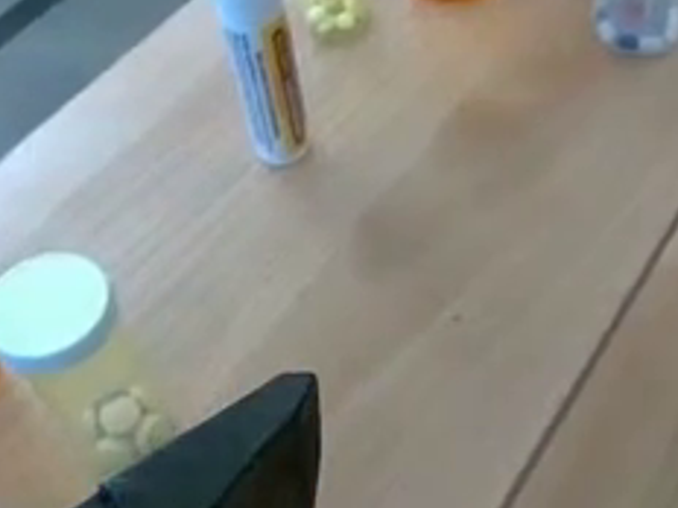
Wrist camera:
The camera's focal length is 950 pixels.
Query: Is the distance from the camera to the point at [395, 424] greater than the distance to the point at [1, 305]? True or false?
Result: True
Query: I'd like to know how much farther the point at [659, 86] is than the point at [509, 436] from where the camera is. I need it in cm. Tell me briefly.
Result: 6.8 centimetres, approximately.
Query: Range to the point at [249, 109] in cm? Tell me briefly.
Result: Roughly 28.9 centimetres from the viewpoint.
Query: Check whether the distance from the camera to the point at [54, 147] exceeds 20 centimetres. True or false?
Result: True
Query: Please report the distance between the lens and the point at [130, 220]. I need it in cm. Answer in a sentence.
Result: Its depth is about 30.1 centimetres.
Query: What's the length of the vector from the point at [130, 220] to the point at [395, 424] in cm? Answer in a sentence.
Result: It comes to 11.0 centimetres.
